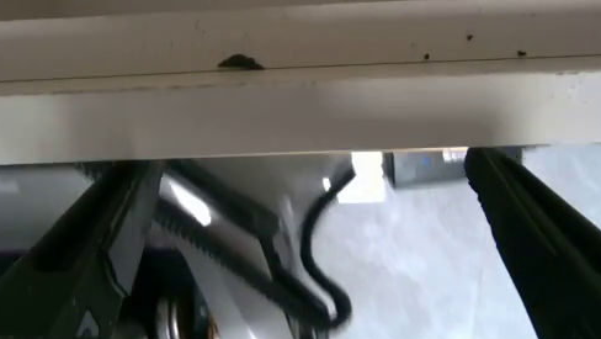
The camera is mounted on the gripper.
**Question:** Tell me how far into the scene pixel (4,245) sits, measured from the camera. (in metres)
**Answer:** Roughly 0.45 metres.

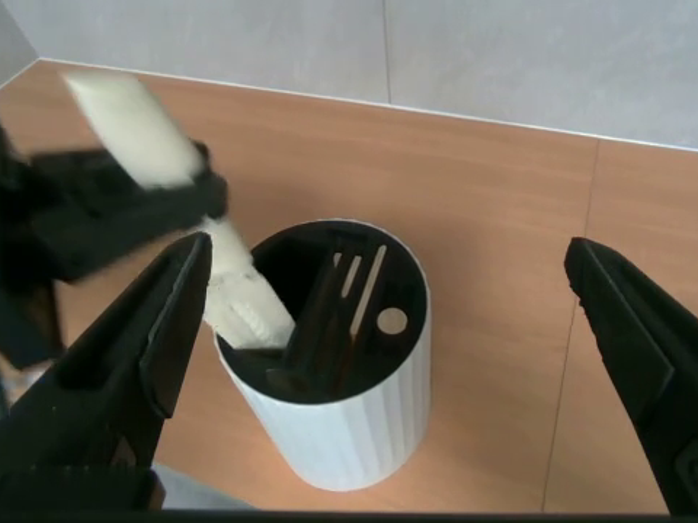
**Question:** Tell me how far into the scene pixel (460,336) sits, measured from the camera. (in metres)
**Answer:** Roughly 0.52 metres.

